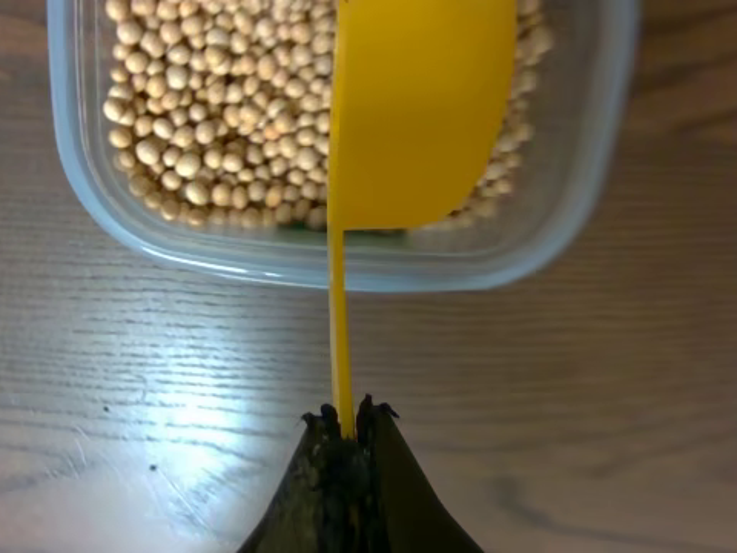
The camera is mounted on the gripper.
<question>Would you say the spot at pixel (228,530) lies more than 5.2 inches from where the camera is?</question>
<answer>yes</answer>
<question>Compute the depth of the spot at pixel (581,106) in camera coordinates. Answer in inches.</question>
<answer>6.0 inches</answer>
<question>depth check: the spot at pixel (559,42) beyond the spot at pixel (567,271)?</question>
<answer>no</answer>
<question>What depth would a depth sensor at the camera report for the spot at pixel (573,498)? Answer in inches.</question>
<answer>11.1 inches</answer>
<question>depth of the spot at pixel (260,370)
Answer in inches.</question>
<answer>9.4 inches</answer>
<question>Tell me how far into the scene the spot at pixel (292,278) sits, measured from the camera. Answer in inches.</question>
<answer>6.1 inches</answer>
